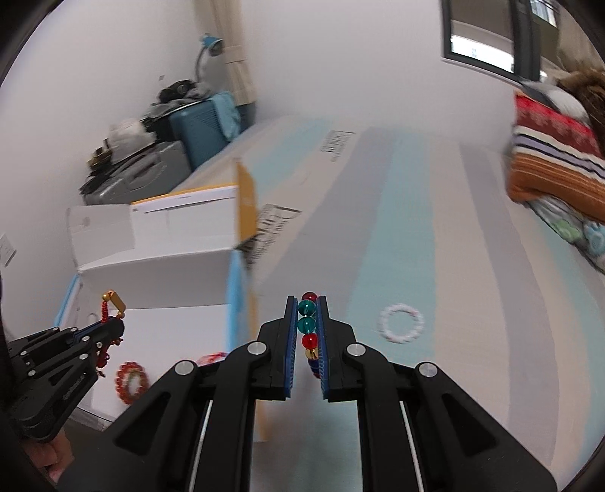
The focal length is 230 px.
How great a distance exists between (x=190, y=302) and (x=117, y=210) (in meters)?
0.319

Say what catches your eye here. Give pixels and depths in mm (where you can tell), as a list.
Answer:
- red bead bracelet (131, 380)
- white bead ring (401, 323)
- multicoloured bead bracelet (308, 322)
- red cord bracelet (112, 303)
- white box (151, 273): 299 mm

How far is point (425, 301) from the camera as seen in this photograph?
0.352m

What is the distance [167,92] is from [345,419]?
124.4cm

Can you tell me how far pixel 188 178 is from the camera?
2.736 ft

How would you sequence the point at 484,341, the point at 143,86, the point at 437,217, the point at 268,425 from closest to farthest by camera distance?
the point at 268,425
the point at 484,341
the point at 437,217
the point at 143,86

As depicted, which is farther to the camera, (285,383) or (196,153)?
(196,153)

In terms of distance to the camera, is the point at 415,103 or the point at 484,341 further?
the point at 415,103

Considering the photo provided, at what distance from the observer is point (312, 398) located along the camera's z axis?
25.3 cm

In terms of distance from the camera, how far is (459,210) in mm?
546

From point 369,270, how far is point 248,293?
22.2cm

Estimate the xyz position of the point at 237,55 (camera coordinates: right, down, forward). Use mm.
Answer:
(-354, -953, 832)

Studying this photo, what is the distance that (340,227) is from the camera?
513 millimetres

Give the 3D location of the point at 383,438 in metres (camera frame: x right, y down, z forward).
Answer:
(0.017, 0.044, 0.038)

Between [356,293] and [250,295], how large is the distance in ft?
0.560

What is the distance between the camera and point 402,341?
0.299 m

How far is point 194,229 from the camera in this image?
501mm

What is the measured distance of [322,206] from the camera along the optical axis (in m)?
0.582
